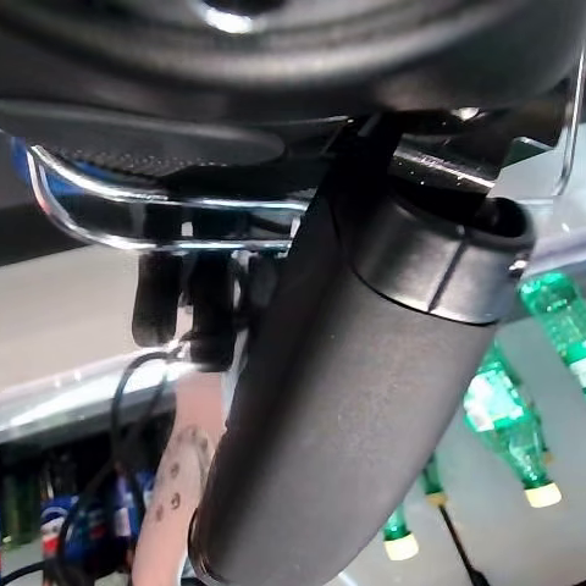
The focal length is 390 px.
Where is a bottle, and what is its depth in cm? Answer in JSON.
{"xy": [499, 415], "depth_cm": 42.7}
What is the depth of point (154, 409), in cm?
52.6
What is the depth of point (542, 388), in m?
0.665
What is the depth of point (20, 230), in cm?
69.5
